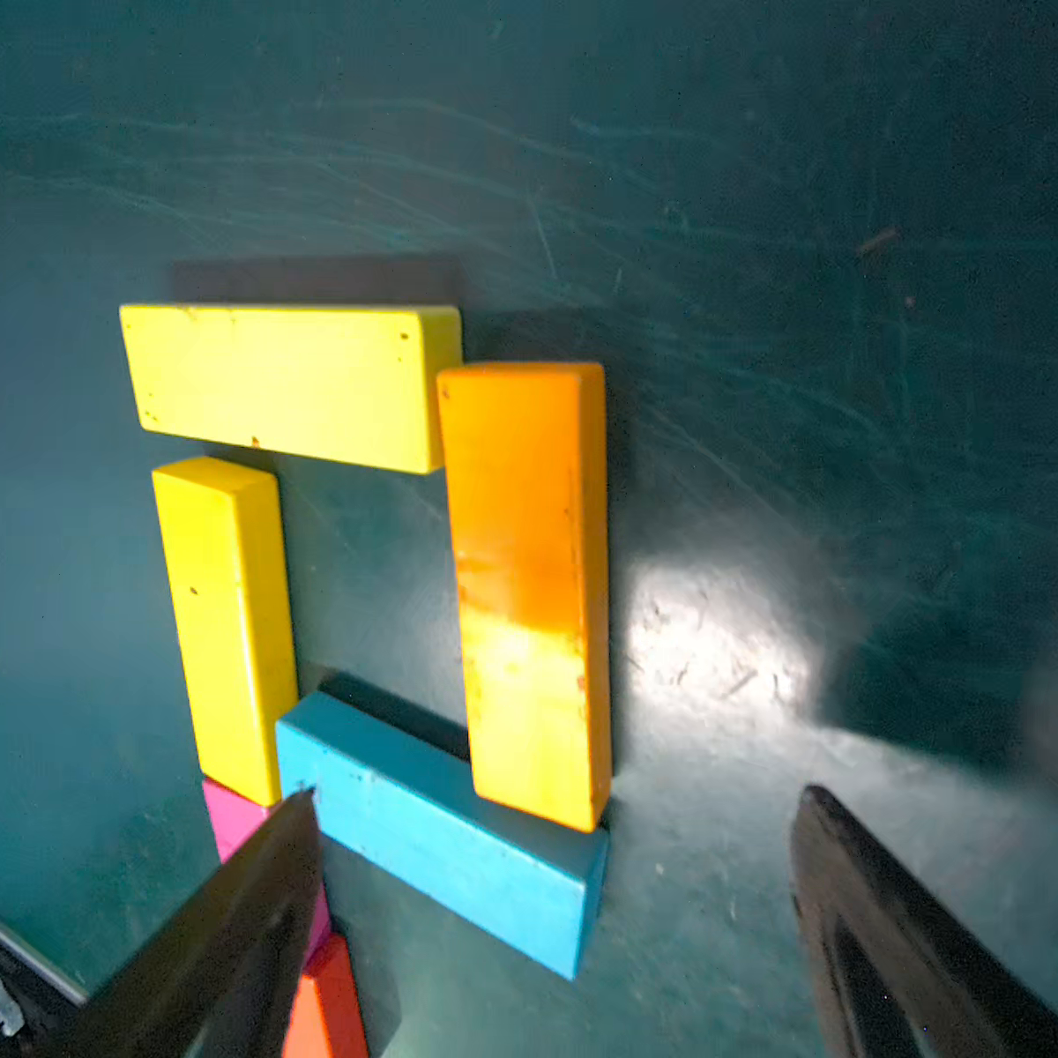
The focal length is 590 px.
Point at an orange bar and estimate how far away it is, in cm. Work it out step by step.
Position in the image: (530, 587)
Endpoints: (520, 364), (529, 813)
Size in the image = √((529 - 520)² + (813 - 364)²) = 449 px
Real size ≈ 8.8 cm
Distance = focal length × real size / size in the image = 590 × 8.8 / 449 = 11.6 cm
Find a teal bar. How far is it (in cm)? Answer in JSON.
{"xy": [437, 843], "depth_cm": 14.2}
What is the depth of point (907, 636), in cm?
9.9
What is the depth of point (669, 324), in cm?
10.2
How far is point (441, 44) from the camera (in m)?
0.106
